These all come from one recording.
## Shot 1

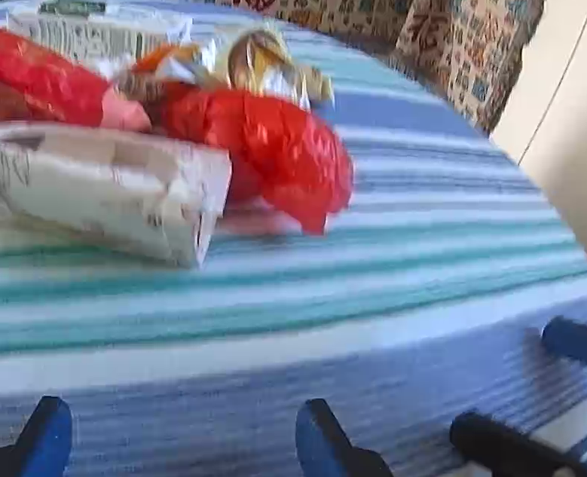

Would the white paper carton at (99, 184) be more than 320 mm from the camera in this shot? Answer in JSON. {"result": false}
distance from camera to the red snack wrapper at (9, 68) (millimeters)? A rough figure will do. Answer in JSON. {"result_mm": 155}
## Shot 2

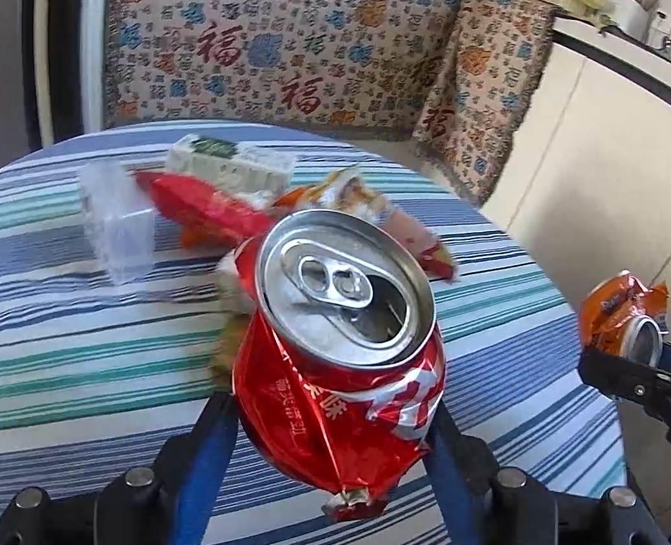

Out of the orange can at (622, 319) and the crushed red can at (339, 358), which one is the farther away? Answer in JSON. {"result": "orange can"}
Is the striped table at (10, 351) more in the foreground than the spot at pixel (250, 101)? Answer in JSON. {"result": true}
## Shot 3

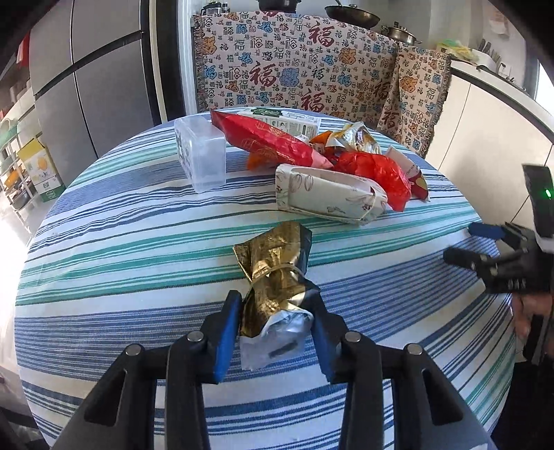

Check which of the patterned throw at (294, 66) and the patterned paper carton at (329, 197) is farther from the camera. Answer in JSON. {"result": "patterned throw"}
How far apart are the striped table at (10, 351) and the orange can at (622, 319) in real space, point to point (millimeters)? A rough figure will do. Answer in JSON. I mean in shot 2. {"result_mm": 385}
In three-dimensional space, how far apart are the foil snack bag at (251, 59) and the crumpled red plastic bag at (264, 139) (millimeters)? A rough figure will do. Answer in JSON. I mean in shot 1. {"result_mm": 58}
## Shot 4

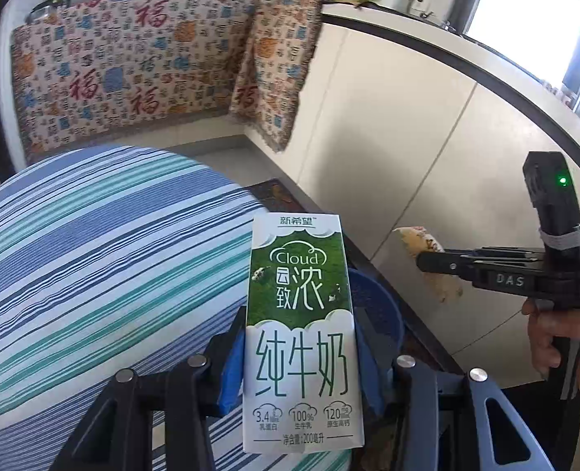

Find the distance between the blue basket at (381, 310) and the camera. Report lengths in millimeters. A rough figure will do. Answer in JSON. {"result_mm": 530}
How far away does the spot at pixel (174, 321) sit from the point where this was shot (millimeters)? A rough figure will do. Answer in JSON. {"result_mm": 198}
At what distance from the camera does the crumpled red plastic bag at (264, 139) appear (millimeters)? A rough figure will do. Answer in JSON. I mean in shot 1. {"result_mm": 173}
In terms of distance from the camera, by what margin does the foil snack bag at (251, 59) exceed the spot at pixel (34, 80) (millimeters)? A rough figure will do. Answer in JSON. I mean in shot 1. {"result_mm": 47}
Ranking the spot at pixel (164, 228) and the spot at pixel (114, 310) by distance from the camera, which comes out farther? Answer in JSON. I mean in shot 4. {"result": "spot at pixel (164, 228)"}
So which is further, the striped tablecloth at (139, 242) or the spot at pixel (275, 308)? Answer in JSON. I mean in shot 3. {"result": "striped tablecloth at (139, 242)"}
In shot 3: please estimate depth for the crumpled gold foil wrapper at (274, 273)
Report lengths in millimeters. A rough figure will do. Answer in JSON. {"result_mm": 110}
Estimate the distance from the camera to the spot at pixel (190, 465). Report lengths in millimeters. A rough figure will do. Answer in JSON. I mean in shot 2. {"result_mm": 77}
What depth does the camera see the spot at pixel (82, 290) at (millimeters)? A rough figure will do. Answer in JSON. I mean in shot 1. {"result_mm": 148}
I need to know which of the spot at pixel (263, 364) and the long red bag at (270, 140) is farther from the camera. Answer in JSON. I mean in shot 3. {"result": "long red bag at (270, 140)"}
